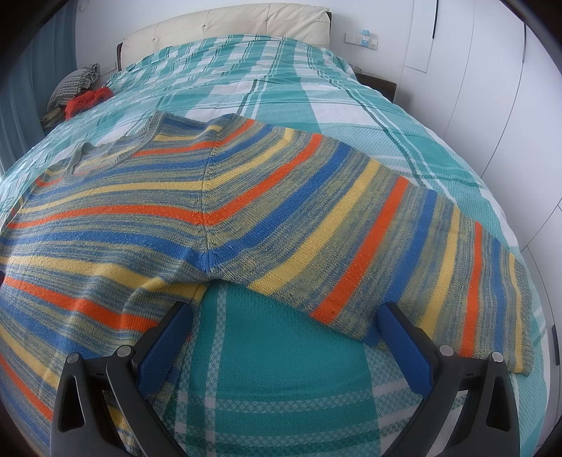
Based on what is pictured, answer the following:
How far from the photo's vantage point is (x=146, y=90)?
59.5 centimetres

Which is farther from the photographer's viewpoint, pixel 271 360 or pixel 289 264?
pixel 289 264

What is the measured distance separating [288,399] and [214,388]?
0.103 feet

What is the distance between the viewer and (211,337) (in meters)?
0.09

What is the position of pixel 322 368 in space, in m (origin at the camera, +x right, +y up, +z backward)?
(0.017, -0.055, -0.081)

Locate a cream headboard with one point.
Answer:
(231, 21)

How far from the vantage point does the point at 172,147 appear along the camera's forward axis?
0.18 metres

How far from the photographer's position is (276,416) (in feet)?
0.22

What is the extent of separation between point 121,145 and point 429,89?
1587 mm

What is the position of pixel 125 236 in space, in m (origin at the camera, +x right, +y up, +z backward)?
(-0.101, 0.003, -0.111)

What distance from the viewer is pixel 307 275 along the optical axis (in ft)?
0.34

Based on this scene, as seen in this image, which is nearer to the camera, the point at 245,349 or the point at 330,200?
the point at 245,349

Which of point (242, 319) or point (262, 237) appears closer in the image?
point (242, 319)

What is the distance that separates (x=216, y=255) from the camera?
108 mm

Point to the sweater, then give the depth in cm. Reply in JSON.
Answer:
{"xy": [116, 218], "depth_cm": 12.1}

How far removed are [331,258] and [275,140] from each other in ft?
0.41

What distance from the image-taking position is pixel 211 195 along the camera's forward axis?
0.14 meters

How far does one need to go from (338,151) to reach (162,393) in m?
0.20

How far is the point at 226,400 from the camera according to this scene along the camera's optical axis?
69 millimetres
